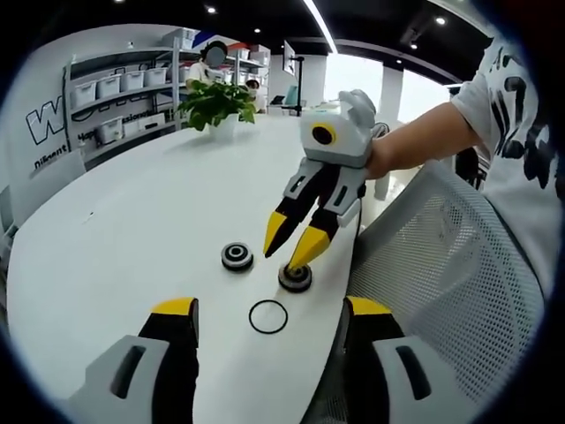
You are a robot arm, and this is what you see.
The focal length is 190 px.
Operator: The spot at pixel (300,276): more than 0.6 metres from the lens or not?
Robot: No
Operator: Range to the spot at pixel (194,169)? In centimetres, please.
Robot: The spot at pixel (194,169) sits about 51.8 centimetres away.
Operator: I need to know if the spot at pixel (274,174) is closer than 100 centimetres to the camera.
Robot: Yes
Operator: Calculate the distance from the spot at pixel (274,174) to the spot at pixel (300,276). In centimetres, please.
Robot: About 33.3 centimetres, straight-line.
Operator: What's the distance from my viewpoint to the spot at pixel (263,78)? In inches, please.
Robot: The depth is 147.4 inches.
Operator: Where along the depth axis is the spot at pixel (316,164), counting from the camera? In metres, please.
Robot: The camera is 0.219 metres from the spot at pixel (316,164).
